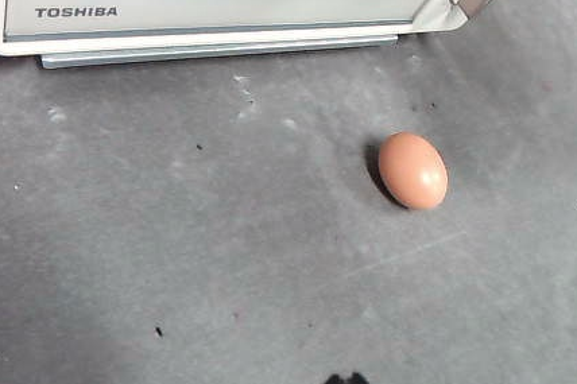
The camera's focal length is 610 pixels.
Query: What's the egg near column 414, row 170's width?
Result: Probably around 49 mm.
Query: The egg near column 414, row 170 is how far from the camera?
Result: Its depth is about 426 mm.
